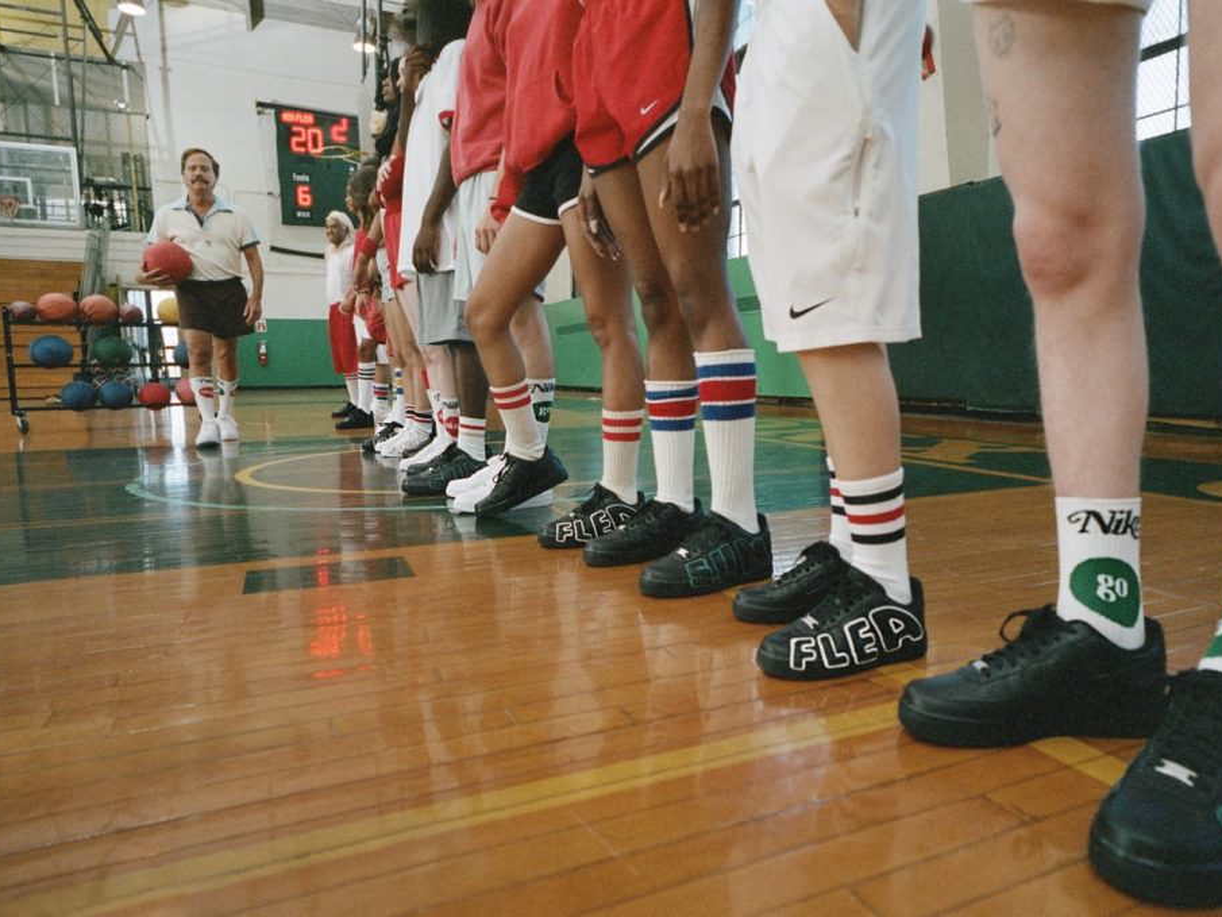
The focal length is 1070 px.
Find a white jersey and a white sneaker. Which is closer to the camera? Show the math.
White jersey: at (430, 155), depth ≈ 317.9 cm
White sneaker: at (485, 493), depth ≈ 269.5 cm
Depths: 269.5 < 317.9
Answer: white sneaker
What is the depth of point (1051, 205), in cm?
131.5
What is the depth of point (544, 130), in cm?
226.4
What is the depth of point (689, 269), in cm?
193.3
